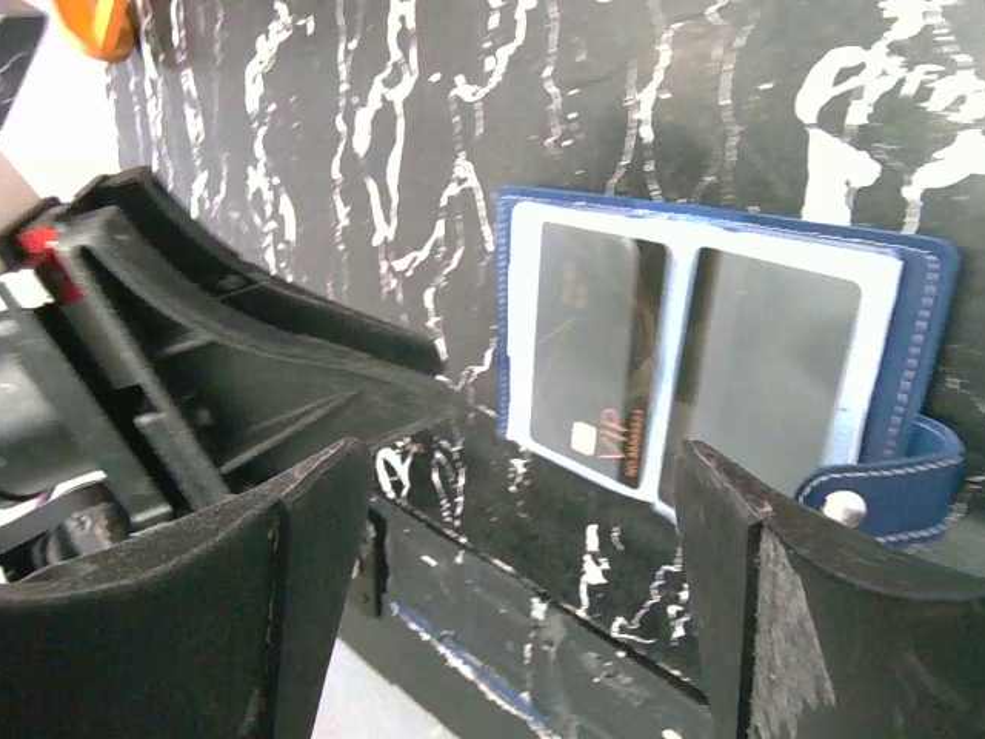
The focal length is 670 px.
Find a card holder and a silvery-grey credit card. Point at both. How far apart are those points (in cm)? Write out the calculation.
Card holder: pixel (888, 493), depth ~ 15.6 cm
Silvery-grey credit card: pixel (602, 270), depth ~ 22.2 cm
Difference in the image plane ~ 8.8 cm
Depth difference = 22.2 - 15.6 = 6.6 cm
Total distance = sqrt(difference in the image plane**2 + depth difference**2) = sqrt(8.8**2 + 6.6**2) = 11.0 cm
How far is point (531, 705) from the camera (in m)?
0.318
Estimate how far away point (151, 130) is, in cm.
47.3
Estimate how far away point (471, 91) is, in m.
0.260
